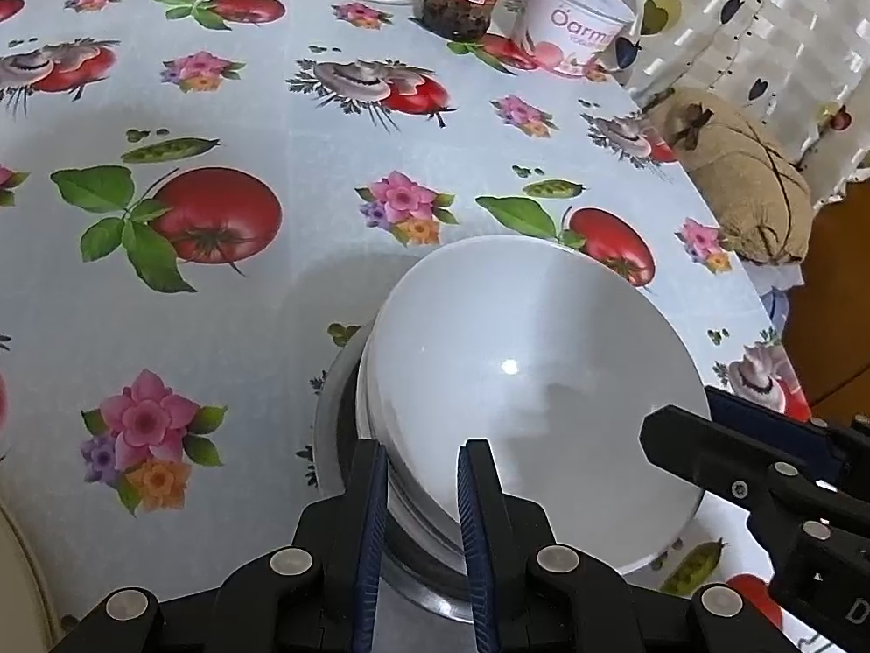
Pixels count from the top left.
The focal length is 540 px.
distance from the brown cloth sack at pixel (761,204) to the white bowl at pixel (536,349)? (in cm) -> 57.2 centimeters
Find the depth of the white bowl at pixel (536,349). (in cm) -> 18.8 centimeters
